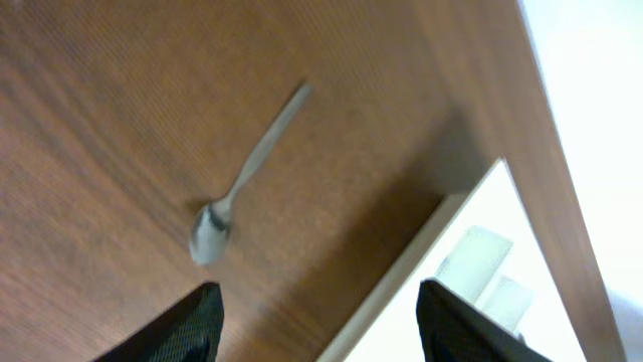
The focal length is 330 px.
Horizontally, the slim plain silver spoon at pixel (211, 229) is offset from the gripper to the left.
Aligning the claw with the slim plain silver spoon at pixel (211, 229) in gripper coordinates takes 72 mm left and 50 mm down.
